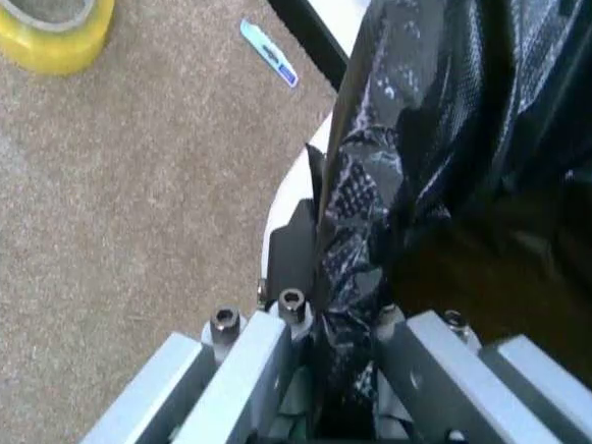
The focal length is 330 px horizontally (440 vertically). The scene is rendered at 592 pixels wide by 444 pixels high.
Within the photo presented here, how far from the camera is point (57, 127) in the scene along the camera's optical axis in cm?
33.1

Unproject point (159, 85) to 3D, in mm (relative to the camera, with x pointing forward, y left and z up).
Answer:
(395, 167, 126)

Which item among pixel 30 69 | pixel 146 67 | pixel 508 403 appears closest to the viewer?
pixel 508 403

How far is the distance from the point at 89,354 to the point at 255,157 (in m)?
0.27

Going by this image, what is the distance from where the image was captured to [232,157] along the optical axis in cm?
44.9

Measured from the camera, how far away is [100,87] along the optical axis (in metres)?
0.36

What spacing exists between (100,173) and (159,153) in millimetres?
67

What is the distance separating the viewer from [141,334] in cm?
36.6

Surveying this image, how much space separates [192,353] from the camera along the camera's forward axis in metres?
0.08

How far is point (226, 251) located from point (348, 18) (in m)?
0.30

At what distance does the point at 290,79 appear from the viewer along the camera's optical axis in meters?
0.51

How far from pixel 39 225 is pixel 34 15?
159 mm

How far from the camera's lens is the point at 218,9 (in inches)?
17.68

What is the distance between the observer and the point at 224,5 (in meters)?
0.46

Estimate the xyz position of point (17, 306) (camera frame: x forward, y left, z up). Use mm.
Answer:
(303, 265, -60)

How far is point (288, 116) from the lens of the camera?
509 millimetres

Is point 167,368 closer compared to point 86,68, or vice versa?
point 167,368

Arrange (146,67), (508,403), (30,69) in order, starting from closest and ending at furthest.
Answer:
(508,403)
(30,69)
(146,67)

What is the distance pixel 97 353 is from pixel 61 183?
0.453 ft

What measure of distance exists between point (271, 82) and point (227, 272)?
22.2cm

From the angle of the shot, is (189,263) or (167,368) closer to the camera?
(167,368)

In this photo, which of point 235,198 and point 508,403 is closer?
point 508,403

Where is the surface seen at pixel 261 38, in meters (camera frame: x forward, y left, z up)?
(0.486, 0.051, 0.205)
